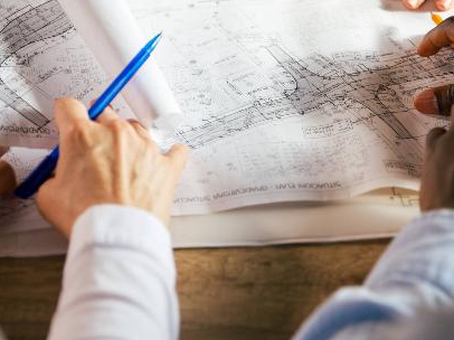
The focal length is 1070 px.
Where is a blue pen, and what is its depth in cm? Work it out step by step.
Location: (93, 114)
Edges: (19, 197), (161, 32)
Size in the image = √((161 - 19)² + (197 - 32)²) = 218 px
Real size ≈ 14.5 cm
Depth = focal length · real size / size in the image = 1070 · 14.5 / 218 = 71.2 cm
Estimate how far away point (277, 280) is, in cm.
67.2
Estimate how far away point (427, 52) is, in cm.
82.2
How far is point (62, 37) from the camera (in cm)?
83.1
